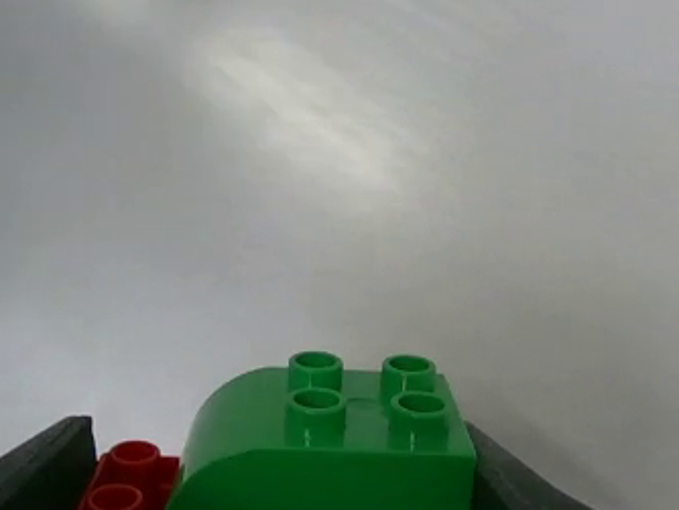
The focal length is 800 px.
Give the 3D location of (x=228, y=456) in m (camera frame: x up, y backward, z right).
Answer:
(-0.029, -0.113, -0.016)

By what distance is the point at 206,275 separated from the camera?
0.23 m

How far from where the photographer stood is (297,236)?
22.4 cm

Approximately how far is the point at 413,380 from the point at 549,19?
0.12 meters

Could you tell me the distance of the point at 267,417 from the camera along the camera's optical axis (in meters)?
0.12

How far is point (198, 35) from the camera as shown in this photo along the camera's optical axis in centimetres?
22.7

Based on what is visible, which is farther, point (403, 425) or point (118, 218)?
point (118, 218)

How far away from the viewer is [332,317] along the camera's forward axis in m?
0.22

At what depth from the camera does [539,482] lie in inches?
4.30

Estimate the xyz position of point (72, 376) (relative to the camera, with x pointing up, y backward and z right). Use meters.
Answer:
(-0.037, -0.233, -0.080)

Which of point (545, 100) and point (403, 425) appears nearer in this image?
point (403, 425)

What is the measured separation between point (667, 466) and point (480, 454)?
0.12 meters

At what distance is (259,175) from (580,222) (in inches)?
3.45

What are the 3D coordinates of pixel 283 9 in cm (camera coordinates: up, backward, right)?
(6.6, -22.4, -1.6)

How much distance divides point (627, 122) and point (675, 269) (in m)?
0.04

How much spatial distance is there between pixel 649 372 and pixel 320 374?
0.12 metres

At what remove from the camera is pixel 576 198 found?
8.50 inches

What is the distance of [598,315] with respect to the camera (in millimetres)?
216

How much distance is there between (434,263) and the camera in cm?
22.0
